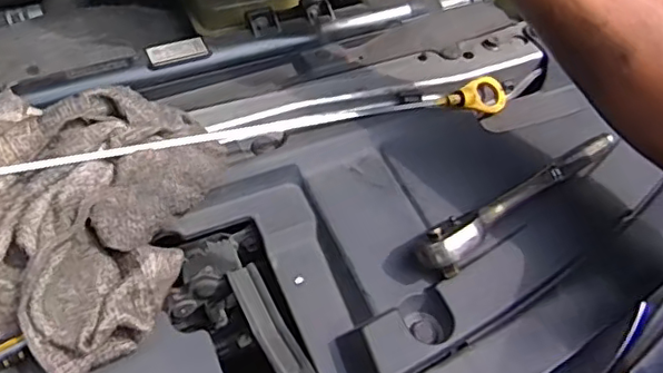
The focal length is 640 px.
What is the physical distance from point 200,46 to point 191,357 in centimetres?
25.0

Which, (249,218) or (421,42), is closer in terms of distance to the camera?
(249,218)

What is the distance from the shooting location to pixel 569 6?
37.2cm

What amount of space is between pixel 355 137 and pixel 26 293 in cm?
24.6

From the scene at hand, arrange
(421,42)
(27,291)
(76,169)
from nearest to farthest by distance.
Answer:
1. (27,291)
2. (76,169)
3. (421,42)

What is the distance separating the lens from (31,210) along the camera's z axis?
391 millimetres

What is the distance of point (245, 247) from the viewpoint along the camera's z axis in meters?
0.467

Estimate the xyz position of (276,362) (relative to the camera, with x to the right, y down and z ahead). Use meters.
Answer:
(-0.032, 0.101, 0.378)

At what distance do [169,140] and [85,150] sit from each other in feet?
0.172

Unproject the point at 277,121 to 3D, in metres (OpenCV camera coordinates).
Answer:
(-0.041, -0.050, 0.492)

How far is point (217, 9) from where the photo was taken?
569 mm

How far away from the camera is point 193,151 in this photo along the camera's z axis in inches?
16.64

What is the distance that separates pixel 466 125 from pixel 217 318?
24.0 centimetres

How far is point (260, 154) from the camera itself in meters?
0.476

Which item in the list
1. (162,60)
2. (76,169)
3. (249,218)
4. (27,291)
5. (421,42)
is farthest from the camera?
(421,42)

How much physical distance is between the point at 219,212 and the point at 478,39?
28.0cm

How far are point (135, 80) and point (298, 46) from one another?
0.455 ft

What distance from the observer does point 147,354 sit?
40.0 cm

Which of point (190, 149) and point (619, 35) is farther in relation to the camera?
point (190, 149)

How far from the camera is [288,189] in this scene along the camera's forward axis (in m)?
0.465

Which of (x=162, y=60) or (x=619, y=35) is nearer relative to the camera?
(x=619, y=35)

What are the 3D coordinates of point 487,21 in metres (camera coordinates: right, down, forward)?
(0.141, -0.149, 0.574)

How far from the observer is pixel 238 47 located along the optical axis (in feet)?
1.733
